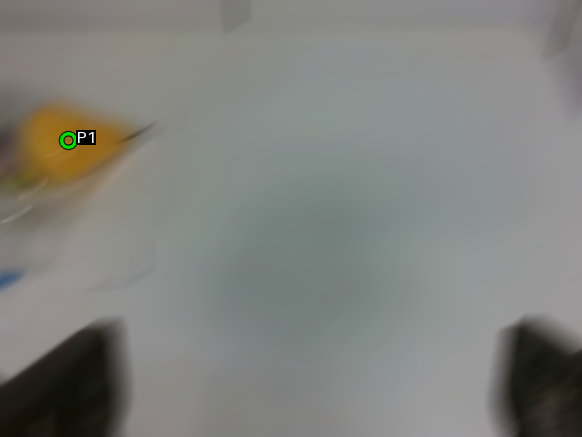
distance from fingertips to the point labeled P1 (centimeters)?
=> Approx. 44.6cm
